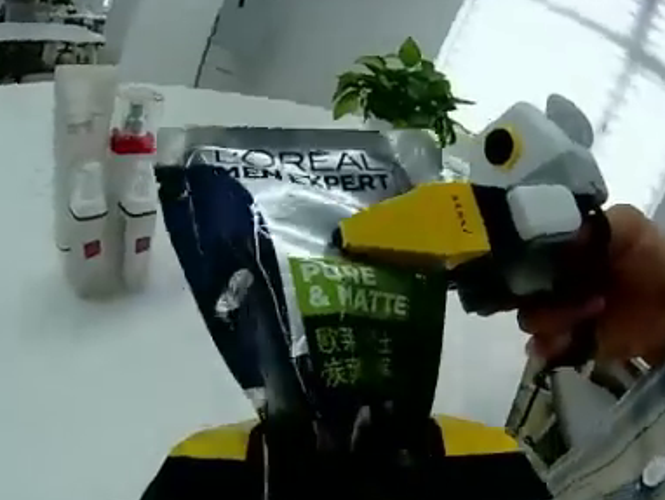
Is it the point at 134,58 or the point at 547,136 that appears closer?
the point at 547,136

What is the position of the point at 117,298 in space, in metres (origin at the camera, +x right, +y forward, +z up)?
(-0.187, 0.279, -0.042)

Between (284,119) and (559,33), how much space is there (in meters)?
1.950

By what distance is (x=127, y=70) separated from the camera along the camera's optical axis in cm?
208.2

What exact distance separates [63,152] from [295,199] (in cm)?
21.3

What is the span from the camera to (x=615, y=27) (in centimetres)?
146.5

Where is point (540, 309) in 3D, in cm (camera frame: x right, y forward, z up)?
(10.2, 15.9, -2.9)

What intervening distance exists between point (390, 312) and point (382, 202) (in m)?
0.035

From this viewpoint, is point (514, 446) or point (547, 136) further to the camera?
point (547, 136)

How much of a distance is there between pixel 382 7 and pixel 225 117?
2.094 metres

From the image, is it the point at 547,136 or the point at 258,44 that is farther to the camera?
the point at 258,44

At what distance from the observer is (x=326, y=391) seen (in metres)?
0.102

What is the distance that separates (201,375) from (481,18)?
2616mm

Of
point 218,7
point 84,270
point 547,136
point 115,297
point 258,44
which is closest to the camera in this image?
point 547,136

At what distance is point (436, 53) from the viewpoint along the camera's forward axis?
216.4cm

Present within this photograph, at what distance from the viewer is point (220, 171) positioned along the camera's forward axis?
0.375 feet

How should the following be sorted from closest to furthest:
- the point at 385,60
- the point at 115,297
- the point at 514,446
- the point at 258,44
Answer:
the point at 514,446 → the point at 115,297 → the point at 385,60 → the point at 258,44

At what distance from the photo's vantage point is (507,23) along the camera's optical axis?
6.158ft

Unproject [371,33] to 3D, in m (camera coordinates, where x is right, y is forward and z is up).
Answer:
(0.278, 2.347, 1.576)

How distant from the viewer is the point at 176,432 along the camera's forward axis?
20.7 cm

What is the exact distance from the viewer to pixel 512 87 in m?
1.969

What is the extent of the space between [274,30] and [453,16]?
1.525m

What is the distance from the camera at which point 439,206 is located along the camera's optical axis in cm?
12.0
